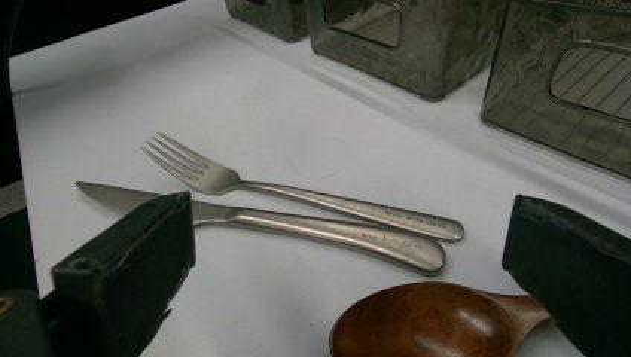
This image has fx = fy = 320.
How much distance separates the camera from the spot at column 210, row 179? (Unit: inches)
8.2 in
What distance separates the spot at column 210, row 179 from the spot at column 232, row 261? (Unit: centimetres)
6.5 cm
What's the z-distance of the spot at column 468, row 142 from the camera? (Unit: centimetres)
19.8 cm
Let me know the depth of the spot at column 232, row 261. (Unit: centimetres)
16.5 cm
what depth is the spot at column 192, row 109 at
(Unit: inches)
10.9 in
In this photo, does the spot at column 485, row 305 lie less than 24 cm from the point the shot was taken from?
yes
